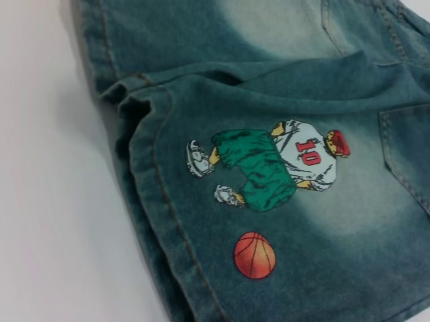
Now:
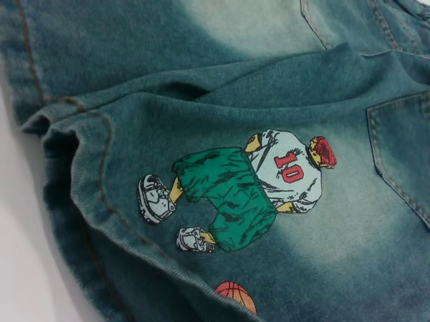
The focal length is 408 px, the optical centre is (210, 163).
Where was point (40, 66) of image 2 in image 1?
[113, 51]
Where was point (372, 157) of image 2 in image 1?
[382, 154]
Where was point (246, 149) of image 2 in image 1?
[272, 133]
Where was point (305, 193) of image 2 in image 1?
[321, 175]
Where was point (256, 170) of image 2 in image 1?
[280, 151]
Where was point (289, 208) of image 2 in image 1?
[307, 185]
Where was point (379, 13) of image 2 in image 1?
[393, 31]
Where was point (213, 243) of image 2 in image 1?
[243, 202]
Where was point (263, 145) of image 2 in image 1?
[287, 131]
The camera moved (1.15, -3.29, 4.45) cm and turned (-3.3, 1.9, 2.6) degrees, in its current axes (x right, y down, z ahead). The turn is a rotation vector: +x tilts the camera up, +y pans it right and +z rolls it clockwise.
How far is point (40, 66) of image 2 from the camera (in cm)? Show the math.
Same point in image 1: (113, 51)
Lens distortion: small
With the camera's turn undone = (113, 51) rotated by (3.3, -1.9, -2.6) degrees = (91, 29)
Shift in x = 91 - 40 = 51 px
Pixels from centre = 91 - 210 = -119 px
Depth = (focal length · move right - pixels from centre · move ahead) / shift = (408 · 1.15 - (-119) · 4.45) / 51 = (469.2 - (-529.55)) / 51 = 998.75 / 51 = 19.6 cm
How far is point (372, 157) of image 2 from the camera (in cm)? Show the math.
Same point in image 1: (382, 154)
Lens distortion: small
With the camera's turn undone = (382, 154) rotated by (3.3, -1.9, -2.6) degrees = (366, 123)
Shift in y = 123 - 157 = -34 px
Pixels from centre = 123 - 163 = -40 px
Depth = (focal length · move down - pixels from centre · move ahead) / shift = (408 · (-3.29) - (-40) · 4.45) / (-34) = (-1342.32 - (-178)) / (-34) = -1164.32 / (-34) = 34.2 cm
